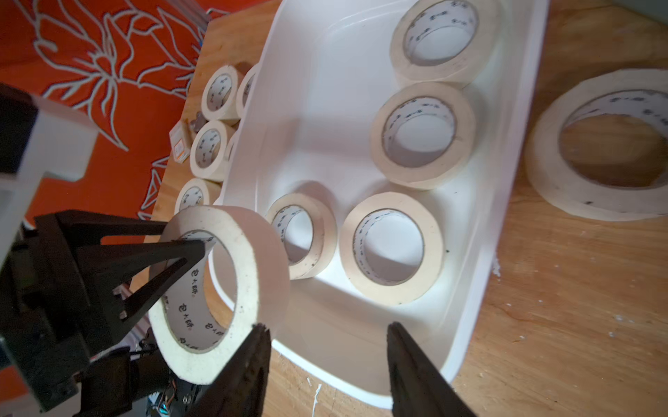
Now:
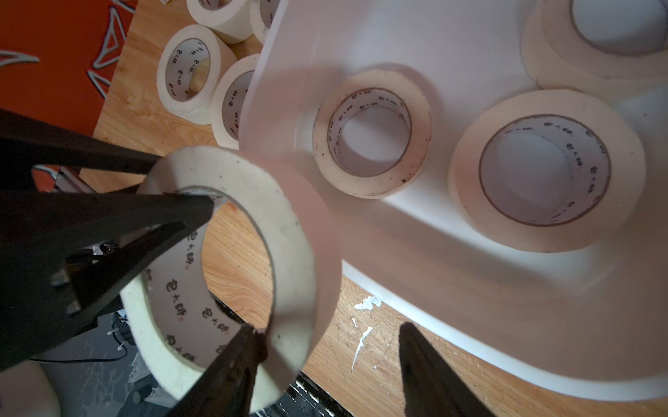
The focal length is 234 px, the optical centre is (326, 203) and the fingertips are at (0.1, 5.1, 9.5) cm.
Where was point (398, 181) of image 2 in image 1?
[310, 266]
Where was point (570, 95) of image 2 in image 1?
[393, 195]
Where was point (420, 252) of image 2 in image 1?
[340, 315]
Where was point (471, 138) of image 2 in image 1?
[345, 231]
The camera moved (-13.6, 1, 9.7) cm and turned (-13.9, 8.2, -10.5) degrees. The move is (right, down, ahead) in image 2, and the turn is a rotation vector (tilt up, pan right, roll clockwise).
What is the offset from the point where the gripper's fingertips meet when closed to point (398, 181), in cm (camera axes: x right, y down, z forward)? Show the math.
Match in image 1: (310, 266)
Lens distortion: small
Corrected for the turn = (310, 266) rotated by (13.9, -8.2, 10.5) degrees = (271, 202)
Parallax in x = 271 - 398 = -127 px
Pixels from centre = 271 - 326 = -55 px
Depth = (focal length · move right - pixels from centre · move ahead) / parallax = (234 · (-13.6) - (-55) · 9.7) / (-127) = (-3182.4 - (-533.5)) / (-127) = -2648.9 / (-127) = 20.9 cm
Right of the camera ≈ 6.4 cm
Down from the camera ≈ -1.8 cm
Offset = (right, down, depth) - fingertips = (6.4, -1.8, 20.9) - (0.1, 5.1, 9.5) = (6.3, -6.9, 11.4) cm
Between the fingers? no
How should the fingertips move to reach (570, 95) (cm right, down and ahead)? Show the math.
Match in image 1: (393, 195)
Lens distortion: small
Corrected for the turn = (393, 195) rotated by (13.9, -8.2, 10.5) degrees = (365, 147)
Parallax in x = 365 - 570 = -205 px
Pixels from centre = 365 - 326 = 39 px
Depth = (focal length · move right - pixels from centre · move ahead) / parallax = (234 · (-13.6) - 39 · 9.7) / (-205) = (-3182.4 - 378.3) / (-205) = -3560.7 / (-205) = 17.4 cm
Right of the camera ≈ 18.2 cm
Down from the camera ≈ -7.5 cm
Offset = (right, down, depth) - fingertips = (18.2, -7.5, 17.4) - (0.1, 5.1, 9.5) = (18.1, -12.6, 7.9) cm
Between the fingers? no
